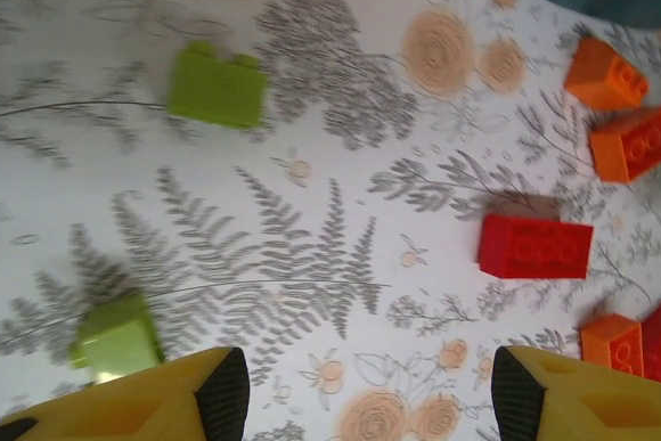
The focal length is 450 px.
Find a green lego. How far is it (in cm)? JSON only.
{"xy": [214, 90], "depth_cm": 15.0}
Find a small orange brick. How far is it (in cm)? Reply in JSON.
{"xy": [612, 337], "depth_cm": 27.1}
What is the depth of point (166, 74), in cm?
17.2
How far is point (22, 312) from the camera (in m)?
0.16
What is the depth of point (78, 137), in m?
0.16
